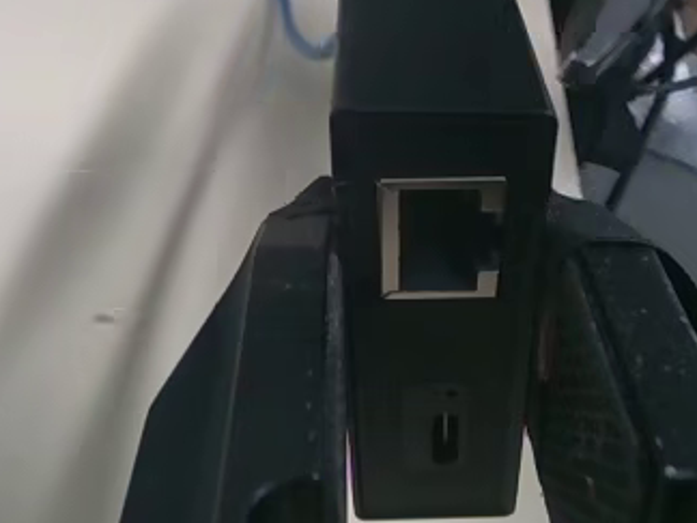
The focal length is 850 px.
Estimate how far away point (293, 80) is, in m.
0.341
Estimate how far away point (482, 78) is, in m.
0.080
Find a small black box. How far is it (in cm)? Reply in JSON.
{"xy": [444, 123], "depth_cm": 7.5}
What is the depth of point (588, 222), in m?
0.082
